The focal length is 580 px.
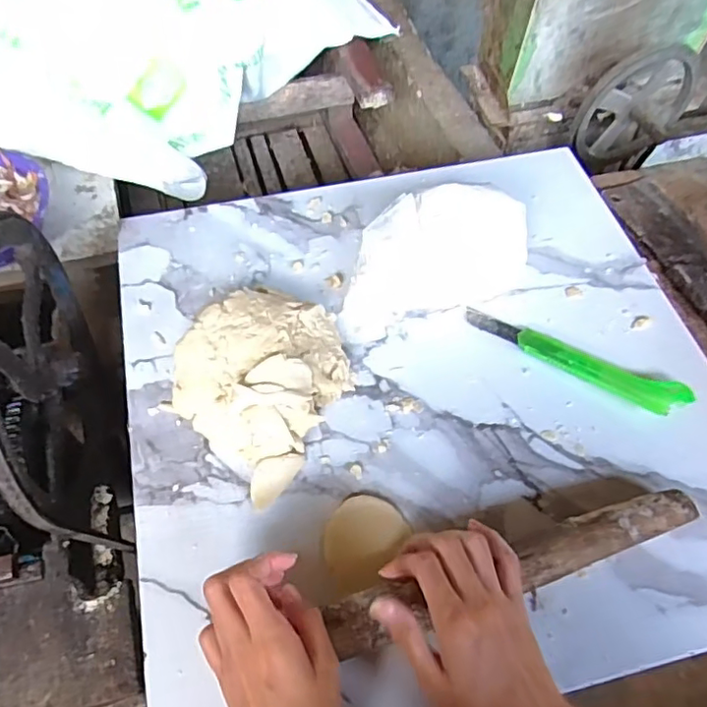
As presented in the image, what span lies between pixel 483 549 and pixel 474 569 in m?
0.015

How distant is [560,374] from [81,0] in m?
0.851

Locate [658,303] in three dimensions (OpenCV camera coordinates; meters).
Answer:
(0.284, -0.046, 0.550)

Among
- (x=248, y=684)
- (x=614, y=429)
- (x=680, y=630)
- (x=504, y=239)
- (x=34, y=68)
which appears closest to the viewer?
(x=248, y=684)

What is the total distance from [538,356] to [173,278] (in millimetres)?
341

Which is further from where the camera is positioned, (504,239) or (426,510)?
(504,239)

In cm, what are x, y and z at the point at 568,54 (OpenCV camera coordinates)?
(33.4, -46.3, 92.7)

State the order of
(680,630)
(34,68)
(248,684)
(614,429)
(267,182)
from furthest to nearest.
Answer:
(267,182) → (34,68) → (614,429) → (680,630) → (248,684)

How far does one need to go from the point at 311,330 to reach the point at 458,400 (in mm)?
138

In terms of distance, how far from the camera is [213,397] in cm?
44.4

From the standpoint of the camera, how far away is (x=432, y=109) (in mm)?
1045

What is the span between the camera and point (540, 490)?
1.476 feet

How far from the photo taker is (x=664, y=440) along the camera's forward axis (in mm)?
468

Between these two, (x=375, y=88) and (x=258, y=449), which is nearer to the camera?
(x=258, y=449)

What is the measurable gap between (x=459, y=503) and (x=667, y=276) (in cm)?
32.2

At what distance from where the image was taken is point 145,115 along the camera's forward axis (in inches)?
35.66

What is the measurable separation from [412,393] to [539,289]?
0.168 metres

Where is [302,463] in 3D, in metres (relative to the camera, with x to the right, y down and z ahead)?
(-0.040, 0.087, 0.455)

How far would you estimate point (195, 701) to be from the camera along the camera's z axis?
0.369 meters

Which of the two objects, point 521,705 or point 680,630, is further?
point 680,630

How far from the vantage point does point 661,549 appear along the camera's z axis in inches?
16.78

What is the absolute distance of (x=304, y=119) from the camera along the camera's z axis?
1.235 meters

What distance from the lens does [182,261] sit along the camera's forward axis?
1.860ft
